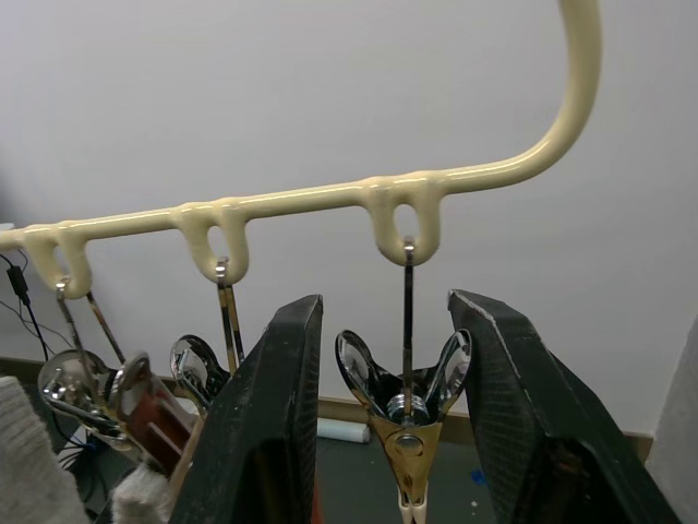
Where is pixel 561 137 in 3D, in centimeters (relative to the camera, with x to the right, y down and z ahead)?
(4.4, -2.5, 8.7)

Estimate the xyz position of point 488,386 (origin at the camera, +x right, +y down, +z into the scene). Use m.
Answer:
(0.026, 0.023, 0.079)

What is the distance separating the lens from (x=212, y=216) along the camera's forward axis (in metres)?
0.11

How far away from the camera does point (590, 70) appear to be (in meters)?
0.07

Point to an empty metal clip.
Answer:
(404,420)

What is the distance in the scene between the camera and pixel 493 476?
0.247 feet

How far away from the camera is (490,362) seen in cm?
7.8

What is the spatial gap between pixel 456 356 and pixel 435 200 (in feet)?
0.12

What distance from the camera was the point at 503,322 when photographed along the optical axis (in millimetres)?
79

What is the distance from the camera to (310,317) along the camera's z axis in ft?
0.28

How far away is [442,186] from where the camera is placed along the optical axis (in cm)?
10.2

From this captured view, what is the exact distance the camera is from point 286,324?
0.08 meters
